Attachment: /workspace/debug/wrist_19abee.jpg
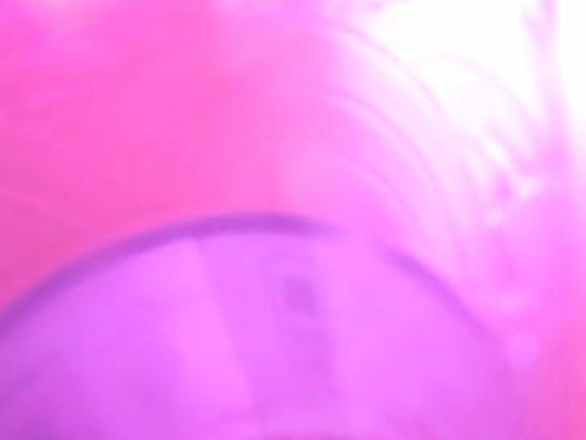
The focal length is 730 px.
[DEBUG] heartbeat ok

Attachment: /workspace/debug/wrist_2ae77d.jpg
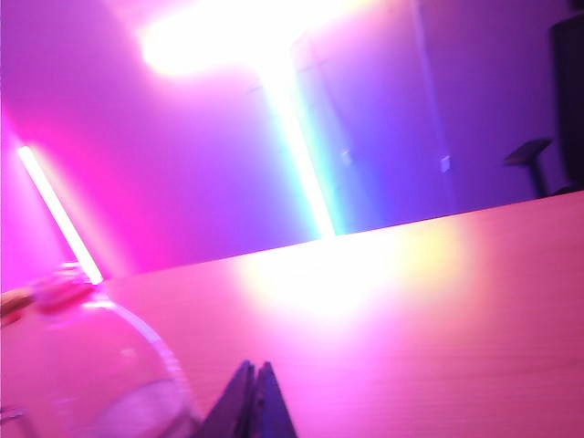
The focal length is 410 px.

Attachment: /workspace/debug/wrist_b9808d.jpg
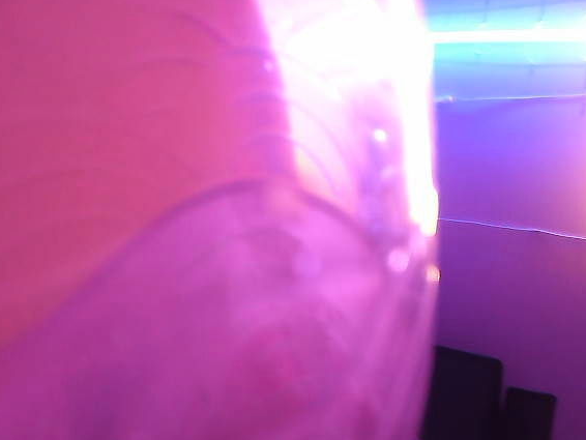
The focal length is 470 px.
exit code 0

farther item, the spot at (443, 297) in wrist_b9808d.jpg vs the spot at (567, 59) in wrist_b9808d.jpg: the spot at (443, 297) in wrist_b9808d.jpg
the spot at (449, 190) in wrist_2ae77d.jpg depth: 181 centimeters
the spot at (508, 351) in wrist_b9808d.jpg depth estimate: 164 centimeters
